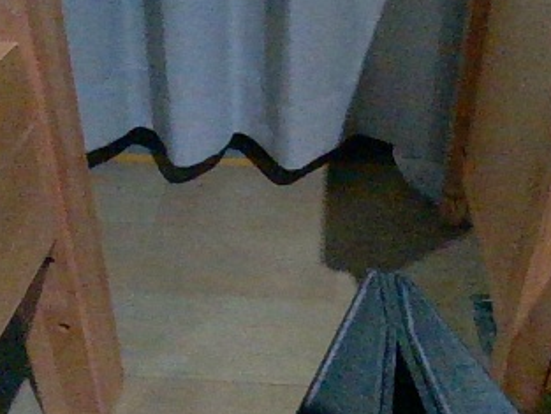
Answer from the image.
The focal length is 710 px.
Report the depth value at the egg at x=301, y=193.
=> The camera can't see the egg from here.
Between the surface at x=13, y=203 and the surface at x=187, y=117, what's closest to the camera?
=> The surface at x=13, y=203
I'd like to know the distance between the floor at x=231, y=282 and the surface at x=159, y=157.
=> 13 inches
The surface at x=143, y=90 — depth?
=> 39 inches
